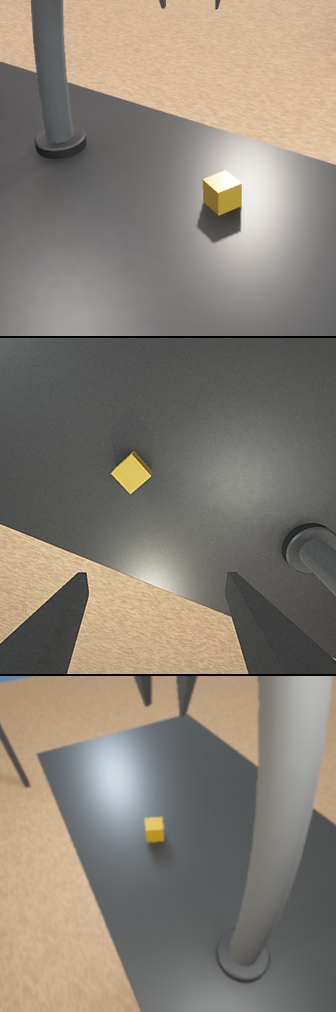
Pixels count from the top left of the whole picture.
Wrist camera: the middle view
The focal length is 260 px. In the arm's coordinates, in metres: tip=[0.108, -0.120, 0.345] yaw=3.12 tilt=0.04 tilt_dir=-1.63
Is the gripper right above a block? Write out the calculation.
Block: at (131, 472)
Spot straight below the gripper: (155, 464)
Error right in the image: about -0.034 m
Error up in the image: about -0.004 m
Image right, in the arm's axes = (cos(yaw), sin(yaw)) = (cos(3.12), sin(3.12)) = (-1.000, 0.022)
Image up, in the arm's axes = (-sin(yaw), cos(yaw)) = (-0.022, -1.000)
Move = error right * image right + error up * image up = -0.034 * (-1.000, 0.022) + (-0.004) * (-0.022, -1.000) = (0.034, 0.003) m
Target = tip + move = (0.108, -0.120) + (0.034, 0.003) = (0.142, -0.117) m
Distance to move = sqrt(0.034^2 + 0.003^2) = 0.034 m
Lined up (within 0.02 m)? 0.034 >= 0.02, so no
